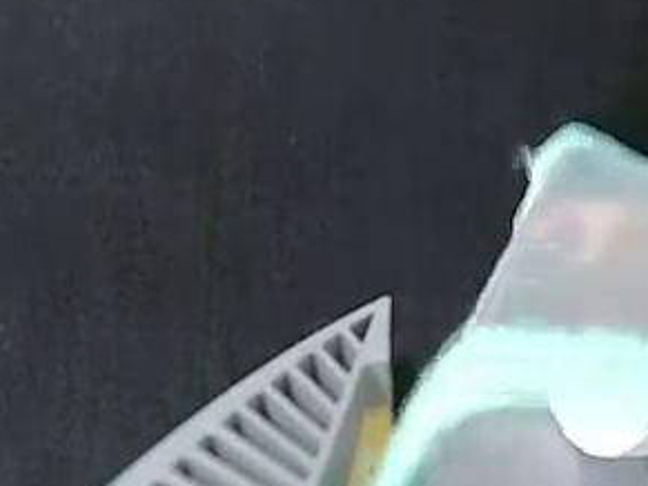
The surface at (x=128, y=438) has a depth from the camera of 29 cm.
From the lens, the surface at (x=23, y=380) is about 30 cm away.
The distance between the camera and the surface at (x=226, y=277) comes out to 29 cm.
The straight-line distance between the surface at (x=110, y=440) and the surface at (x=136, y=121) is 9 cm.
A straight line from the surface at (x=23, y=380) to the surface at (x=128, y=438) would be 3 cm long.
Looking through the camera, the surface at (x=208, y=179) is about 29 cm away.
